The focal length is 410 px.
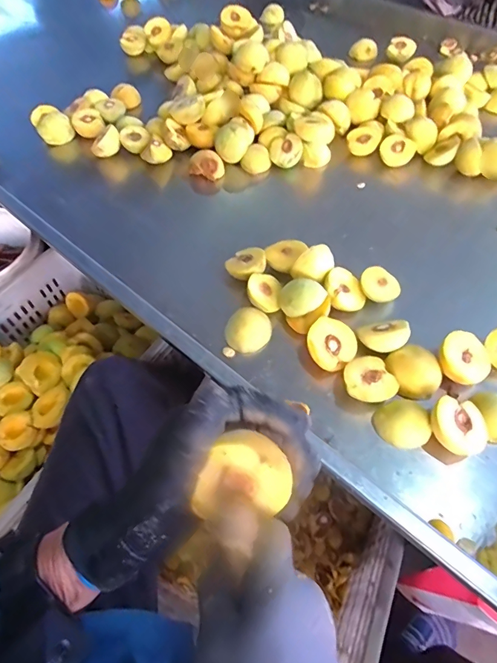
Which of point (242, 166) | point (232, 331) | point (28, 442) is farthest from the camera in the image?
point (242, 166)

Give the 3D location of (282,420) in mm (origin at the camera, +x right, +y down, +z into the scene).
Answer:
(22, 58, 267)

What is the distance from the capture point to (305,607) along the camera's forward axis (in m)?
0.230

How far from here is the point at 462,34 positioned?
103.6 cm

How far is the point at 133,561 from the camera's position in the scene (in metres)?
0.252

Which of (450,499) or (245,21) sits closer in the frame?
(450,499)

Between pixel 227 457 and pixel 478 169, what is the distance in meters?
0.751

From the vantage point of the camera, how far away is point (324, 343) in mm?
527

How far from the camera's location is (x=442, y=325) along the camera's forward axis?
1.895 feet

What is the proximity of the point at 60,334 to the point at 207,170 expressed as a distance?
0.437 meters

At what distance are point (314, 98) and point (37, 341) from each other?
748 millimetres

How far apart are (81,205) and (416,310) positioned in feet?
2.097

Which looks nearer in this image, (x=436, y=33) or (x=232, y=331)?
(x=232, y=331)

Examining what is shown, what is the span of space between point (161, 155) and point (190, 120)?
0.303 feet

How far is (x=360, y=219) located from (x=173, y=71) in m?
0.615

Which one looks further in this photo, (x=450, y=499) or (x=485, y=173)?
(x=485, y=173)

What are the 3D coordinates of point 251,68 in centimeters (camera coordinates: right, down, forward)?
(0.7, -53.3, 83.5)

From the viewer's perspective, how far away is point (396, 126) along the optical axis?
791 mm

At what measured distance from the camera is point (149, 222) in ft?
2.525

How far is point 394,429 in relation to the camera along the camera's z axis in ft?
1.576

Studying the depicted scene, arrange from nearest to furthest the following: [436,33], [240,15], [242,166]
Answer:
[242,166], [240,15], [436,33]

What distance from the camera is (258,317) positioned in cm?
55.9

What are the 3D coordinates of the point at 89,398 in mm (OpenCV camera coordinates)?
(-189, 80, 489)
